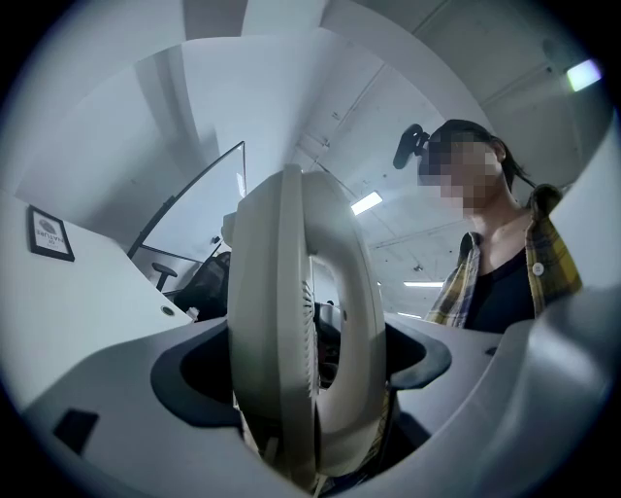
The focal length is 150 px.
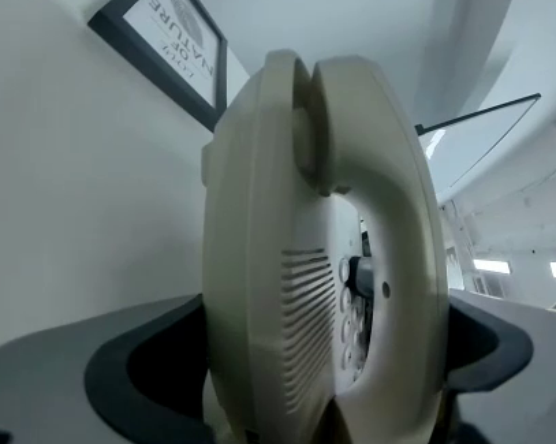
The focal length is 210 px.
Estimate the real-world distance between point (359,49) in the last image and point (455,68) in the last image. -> My estimate is 44.3 cm.
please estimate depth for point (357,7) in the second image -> About 34.5 cm from the camera.
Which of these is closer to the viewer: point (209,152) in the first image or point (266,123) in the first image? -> The closer one is point (209,152) in the first image.
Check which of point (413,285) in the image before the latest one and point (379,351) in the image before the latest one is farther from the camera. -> It would be point (413,285) in the image before the latest one.
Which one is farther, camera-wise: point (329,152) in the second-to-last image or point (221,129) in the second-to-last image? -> That's point (329,152) in the second-to-last image.
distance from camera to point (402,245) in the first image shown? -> Approximately 298.9 cm.
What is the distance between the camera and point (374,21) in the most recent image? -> Somewhere near 37.8 cm.
